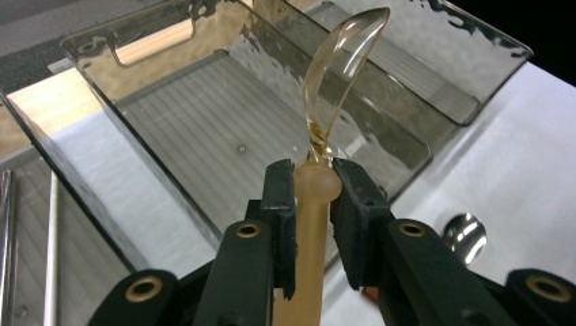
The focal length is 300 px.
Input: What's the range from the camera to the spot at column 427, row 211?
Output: approx. 27.4 centimetres
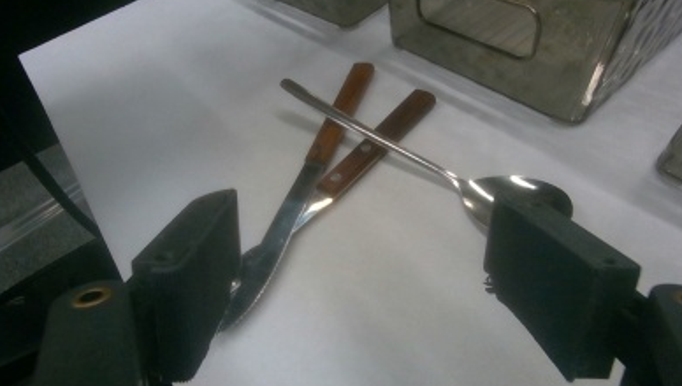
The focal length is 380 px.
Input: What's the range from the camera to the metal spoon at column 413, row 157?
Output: approx. 22.2 centimetres
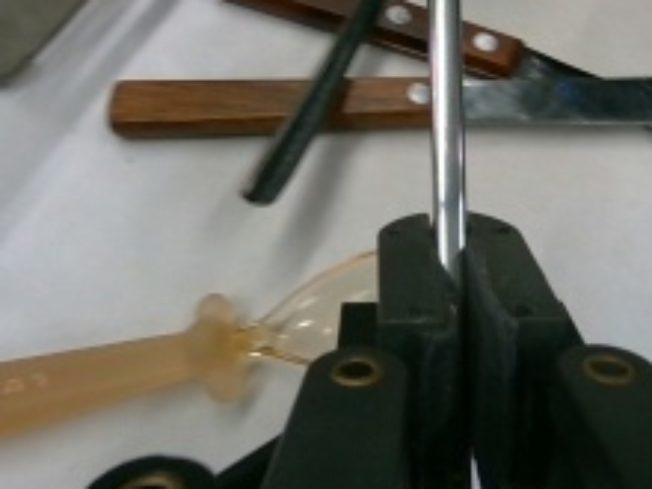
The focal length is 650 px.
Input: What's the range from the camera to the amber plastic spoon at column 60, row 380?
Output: approx. 16.1 centimetres
